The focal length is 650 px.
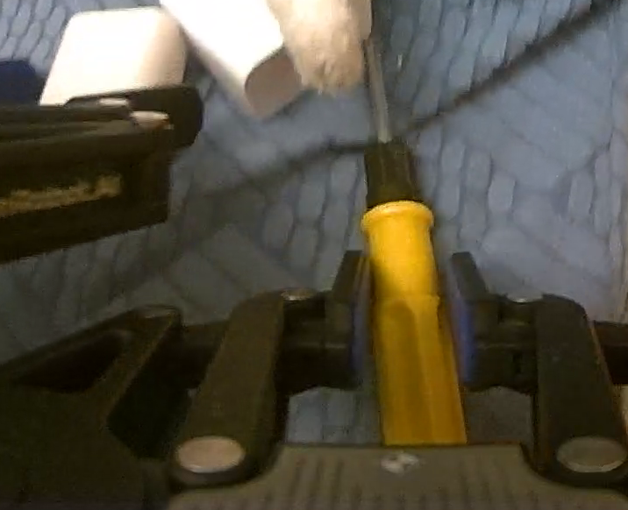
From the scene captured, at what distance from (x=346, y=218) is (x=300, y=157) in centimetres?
2.5

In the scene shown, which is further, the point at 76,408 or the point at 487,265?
the point at 487,265

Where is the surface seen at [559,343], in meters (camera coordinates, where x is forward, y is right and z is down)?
(0.082, 0.032, 0.013)

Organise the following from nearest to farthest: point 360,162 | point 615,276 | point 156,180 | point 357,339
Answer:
point 357,339
point 156,180
point 615,276
point 360,162

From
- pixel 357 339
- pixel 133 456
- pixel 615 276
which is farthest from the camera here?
pixel 615 276

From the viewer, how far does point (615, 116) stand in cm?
19.6

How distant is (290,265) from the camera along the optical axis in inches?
7.53

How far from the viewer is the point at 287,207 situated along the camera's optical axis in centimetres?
19.9

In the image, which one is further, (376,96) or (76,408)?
(376,96)

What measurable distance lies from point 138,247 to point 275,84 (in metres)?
0.07

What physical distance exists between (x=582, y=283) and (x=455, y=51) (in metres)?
0.09

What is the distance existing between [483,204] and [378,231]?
0.193 ft

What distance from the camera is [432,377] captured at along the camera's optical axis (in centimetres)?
12.6

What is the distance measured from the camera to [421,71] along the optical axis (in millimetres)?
204

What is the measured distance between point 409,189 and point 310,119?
0.06 meters

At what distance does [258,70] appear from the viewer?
191 mm

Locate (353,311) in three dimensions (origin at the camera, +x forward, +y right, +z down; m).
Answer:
(0.105, 0.006, 0.009)

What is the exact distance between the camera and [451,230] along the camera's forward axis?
7.47 inches

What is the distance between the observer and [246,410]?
7.1 centimetres

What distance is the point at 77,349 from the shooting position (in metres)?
0.08

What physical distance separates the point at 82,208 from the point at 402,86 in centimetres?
12.1

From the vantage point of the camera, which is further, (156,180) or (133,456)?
(156,180)

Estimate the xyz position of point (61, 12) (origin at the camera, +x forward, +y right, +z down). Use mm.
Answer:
(234, -104, -91)
